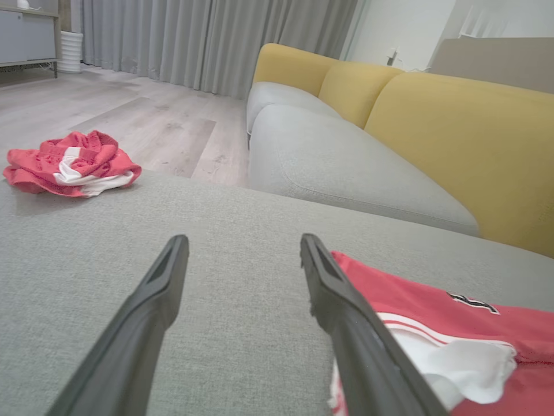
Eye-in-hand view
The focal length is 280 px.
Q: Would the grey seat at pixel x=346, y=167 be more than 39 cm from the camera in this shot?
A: yes
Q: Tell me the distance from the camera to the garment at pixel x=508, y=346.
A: 24 cm
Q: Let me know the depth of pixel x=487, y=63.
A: 136 cm
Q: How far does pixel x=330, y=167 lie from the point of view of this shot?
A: 75 cm
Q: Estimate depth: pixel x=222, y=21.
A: 321 cm
